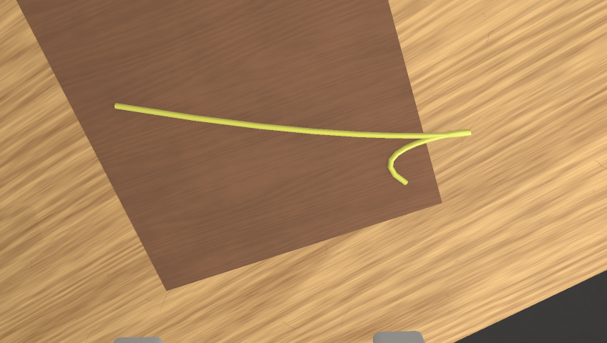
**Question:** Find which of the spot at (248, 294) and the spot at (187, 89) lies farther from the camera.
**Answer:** The more distant is the spot at (248, 294).

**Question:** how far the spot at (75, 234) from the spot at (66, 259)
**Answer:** 0.031 meters

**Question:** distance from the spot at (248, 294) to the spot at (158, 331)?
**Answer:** Approximately 0.110 meters.

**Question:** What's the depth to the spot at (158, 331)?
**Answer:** Roughly 0.426 meters from the viewpoint.

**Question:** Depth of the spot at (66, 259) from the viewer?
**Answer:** It's about 0.401 meters away.

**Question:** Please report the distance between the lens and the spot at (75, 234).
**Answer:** 0.393 meters from the camera.

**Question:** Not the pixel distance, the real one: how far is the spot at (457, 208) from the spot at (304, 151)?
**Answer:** My estimate is 0.163 meters.

